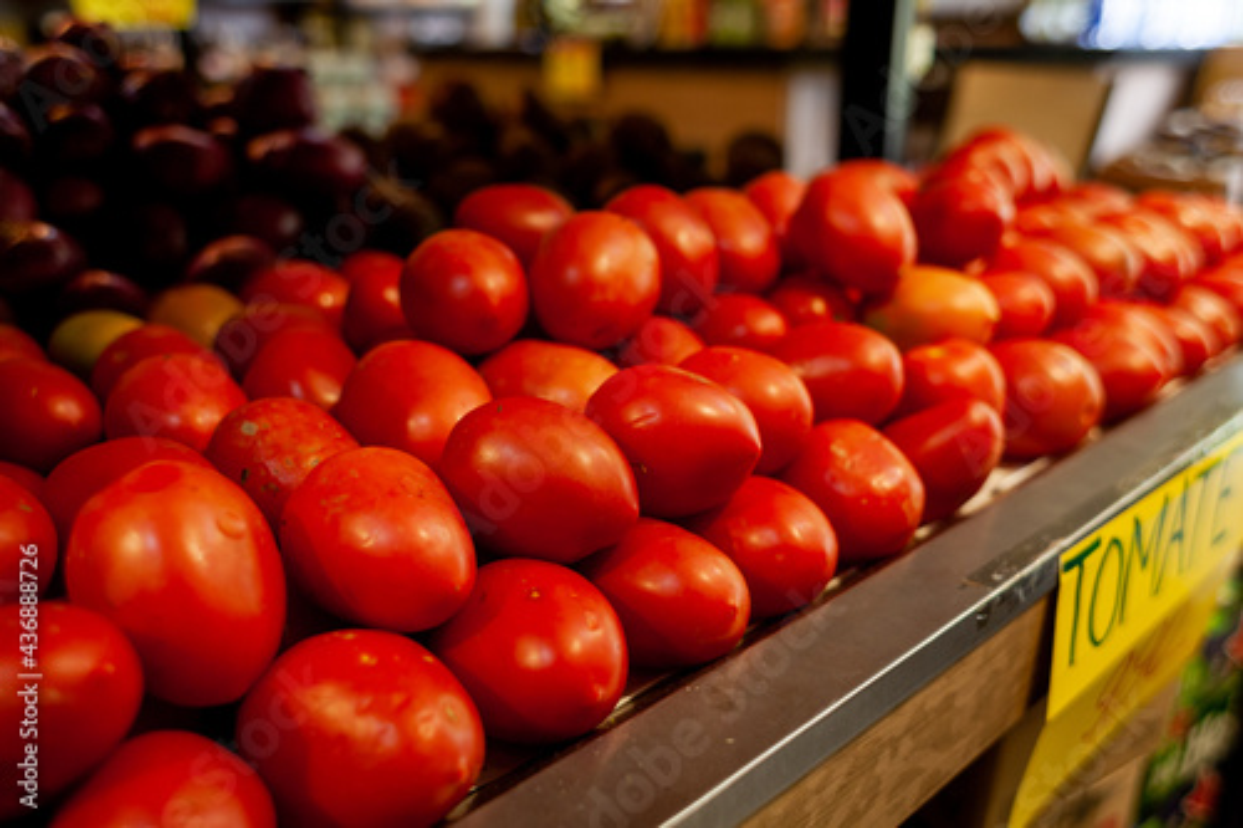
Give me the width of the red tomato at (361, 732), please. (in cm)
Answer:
4.8 centimeters.
